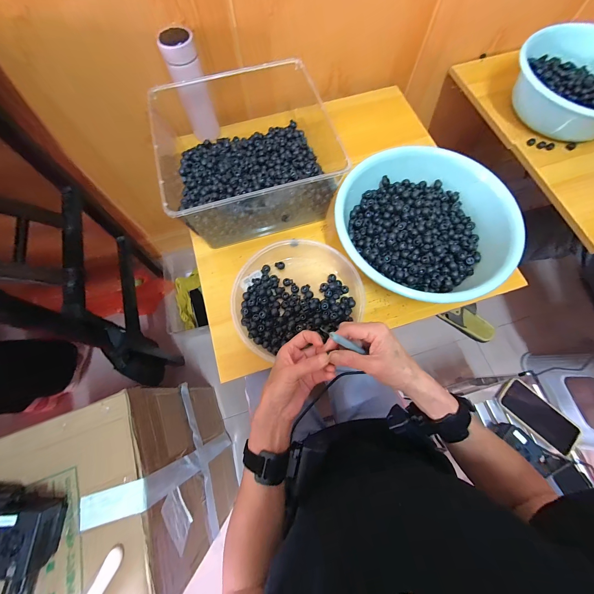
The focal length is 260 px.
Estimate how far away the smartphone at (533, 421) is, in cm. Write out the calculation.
Edge pixels: (501, 385), (575, 446)
Actual size parallel to the image plane ≈ 21.2 cm
Apparent size = √((575 - 501)² + (446 - 385)²) = 96 px
Depth = focal length · actual size / apparent size = 260 · 21.2 / 96 = 57.4 cm
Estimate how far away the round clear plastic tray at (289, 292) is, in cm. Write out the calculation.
Edge pixels: (233, 319), (358, 273)
Actual size parallel to the image plane ≈ 24.7 cm
Apparent size = √((358 - 233)² + (319 - 273)²) = 133 px
Depth = focal length · actual size / apparent size = 260 · 24.7 / 133 = 48.3 cm
